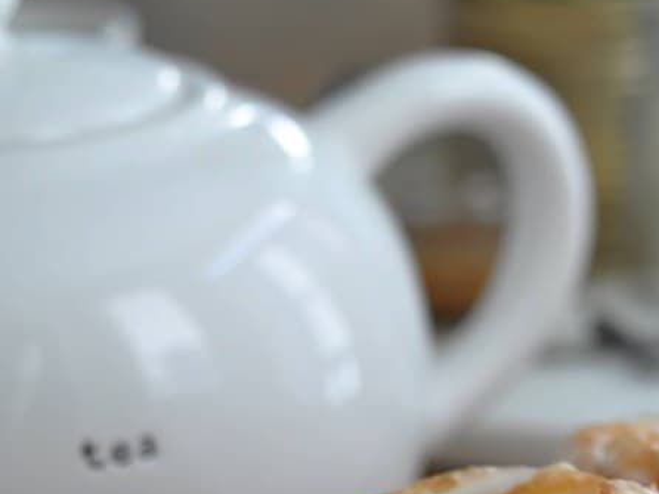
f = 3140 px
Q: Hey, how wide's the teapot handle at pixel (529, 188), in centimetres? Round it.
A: roughly 5 centimetres
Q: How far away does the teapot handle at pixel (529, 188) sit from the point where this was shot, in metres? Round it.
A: roughly 0.69 metres
